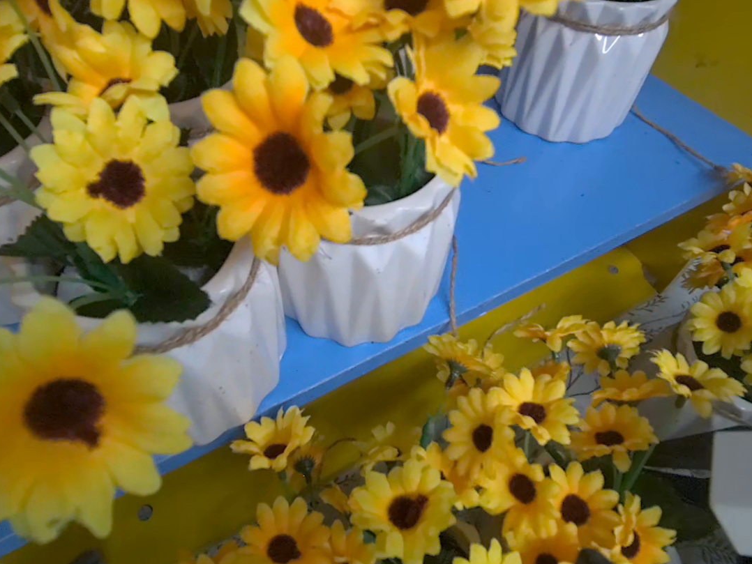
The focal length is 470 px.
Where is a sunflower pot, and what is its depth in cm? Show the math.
Pixel: (358, 293)
Edges: (293, 318), (453, 231)
Size in the image = √((453 − 293)² + (318 − 231)²) = 182 px
Physical size ≈ 8.0 cm
Depth = focal length × physical size / size in the image = 470 × 8.0 / 182 = 20.7 cm
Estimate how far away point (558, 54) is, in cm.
28.3
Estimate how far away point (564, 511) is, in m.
0.187
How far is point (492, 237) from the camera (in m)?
0.270
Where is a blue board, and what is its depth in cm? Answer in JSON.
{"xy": [548, 212], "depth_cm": 28.3}
